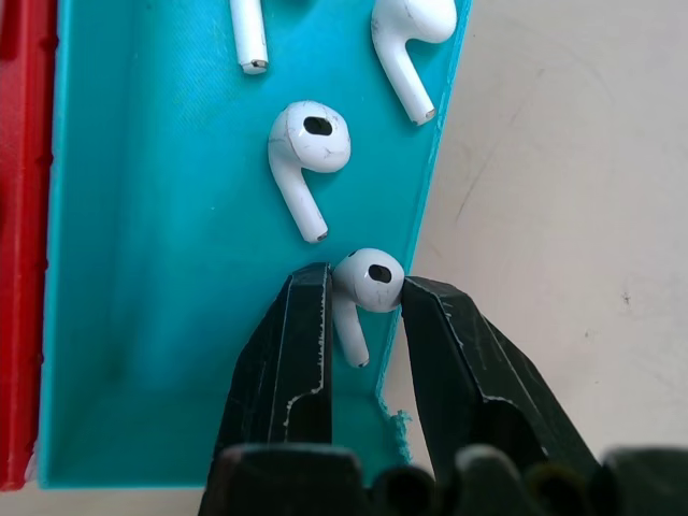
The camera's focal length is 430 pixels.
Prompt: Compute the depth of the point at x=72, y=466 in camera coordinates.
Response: 8.7 cm

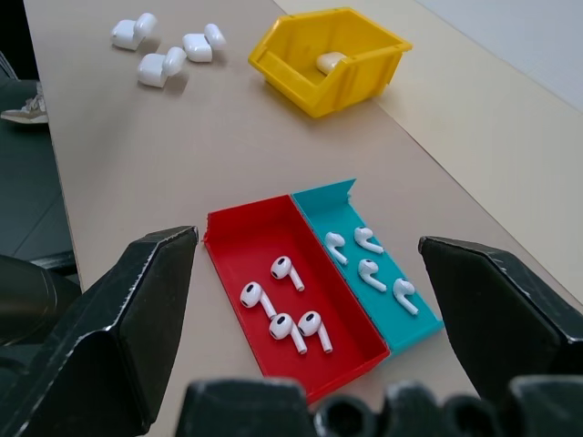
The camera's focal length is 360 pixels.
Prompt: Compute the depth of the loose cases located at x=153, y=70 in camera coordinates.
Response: 39.6 cm

